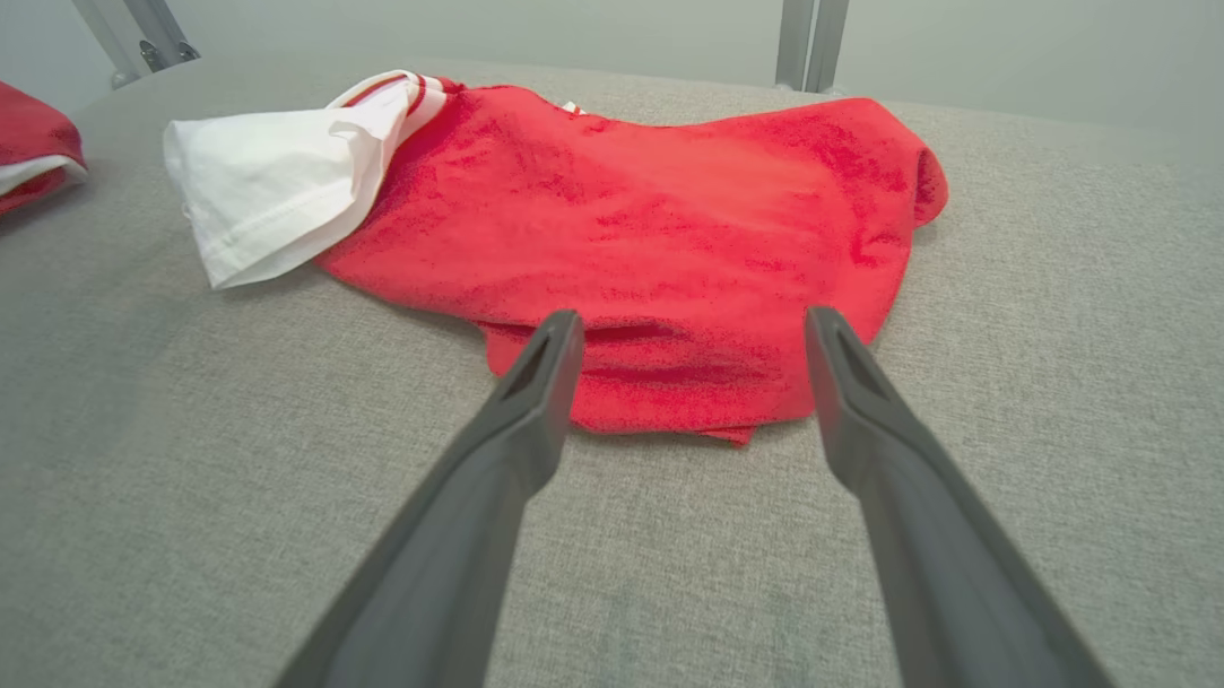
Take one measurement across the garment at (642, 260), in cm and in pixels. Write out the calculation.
Real size: about 31.8 cm
Edges: (197, 235), (901, 276)
Size in pixels = sqrt((901 - 197)^2 + (276 - 235)^2) = 705 px
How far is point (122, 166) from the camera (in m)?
0.358
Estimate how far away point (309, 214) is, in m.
0.251
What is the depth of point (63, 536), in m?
0.196
